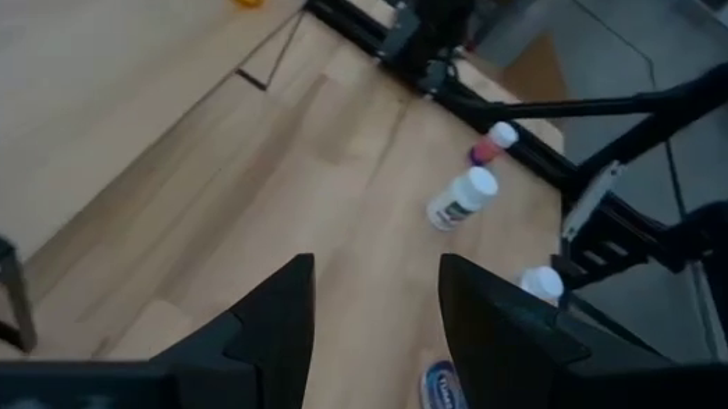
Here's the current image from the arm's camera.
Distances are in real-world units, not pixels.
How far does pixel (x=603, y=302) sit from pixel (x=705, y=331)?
About 3 feet.
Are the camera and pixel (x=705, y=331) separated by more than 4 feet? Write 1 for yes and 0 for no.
1
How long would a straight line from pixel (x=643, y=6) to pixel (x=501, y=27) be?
About 10 feet.
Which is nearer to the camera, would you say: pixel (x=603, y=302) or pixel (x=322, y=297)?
Pixel (x=322, y=297).
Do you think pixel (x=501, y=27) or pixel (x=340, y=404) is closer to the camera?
Pixel (x=340, y=404).
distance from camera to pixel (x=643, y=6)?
About 17 feet.
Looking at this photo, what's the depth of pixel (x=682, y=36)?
About 17 feet.
